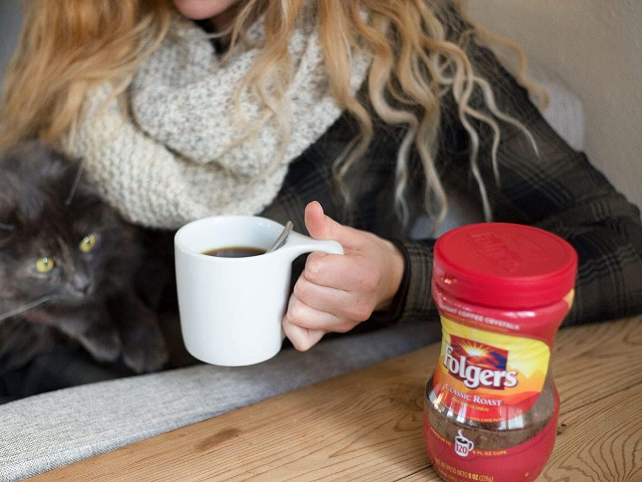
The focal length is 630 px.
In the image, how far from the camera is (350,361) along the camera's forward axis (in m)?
0.85

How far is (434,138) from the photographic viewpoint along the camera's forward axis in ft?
3.14

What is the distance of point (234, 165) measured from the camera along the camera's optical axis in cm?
90

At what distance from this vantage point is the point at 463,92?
36.5 inches

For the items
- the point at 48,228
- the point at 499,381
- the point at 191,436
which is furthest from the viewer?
the point at 48,228

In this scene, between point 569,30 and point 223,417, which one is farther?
point 569,30

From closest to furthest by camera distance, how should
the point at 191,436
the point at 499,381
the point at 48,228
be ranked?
1. the point at 499,381
2. the point at 191,436
3. the point at 48,228

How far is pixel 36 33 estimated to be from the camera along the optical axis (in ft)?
3.32

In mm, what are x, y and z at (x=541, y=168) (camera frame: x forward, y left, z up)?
(914, -319, 104)

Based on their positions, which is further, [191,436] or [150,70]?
[150,70]

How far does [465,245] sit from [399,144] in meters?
0.51

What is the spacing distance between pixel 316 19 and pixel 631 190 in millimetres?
551

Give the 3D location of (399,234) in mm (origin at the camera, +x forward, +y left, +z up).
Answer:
(1056, -132, 10)

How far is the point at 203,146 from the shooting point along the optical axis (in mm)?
886

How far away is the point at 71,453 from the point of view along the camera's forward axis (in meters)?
0.62

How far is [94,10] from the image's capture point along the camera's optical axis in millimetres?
969

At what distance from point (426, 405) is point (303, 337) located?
17 cm

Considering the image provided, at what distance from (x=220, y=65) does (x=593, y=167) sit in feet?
1.88

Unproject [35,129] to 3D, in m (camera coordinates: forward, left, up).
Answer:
(1.03, 0.47, 0.18)

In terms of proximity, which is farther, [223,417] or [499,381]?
[223,417]

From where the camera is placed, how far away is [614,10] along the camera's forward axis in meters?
0.93

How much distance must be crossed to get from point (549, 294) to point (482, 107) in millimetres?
534

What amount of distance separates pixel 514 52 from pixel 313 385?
68cm
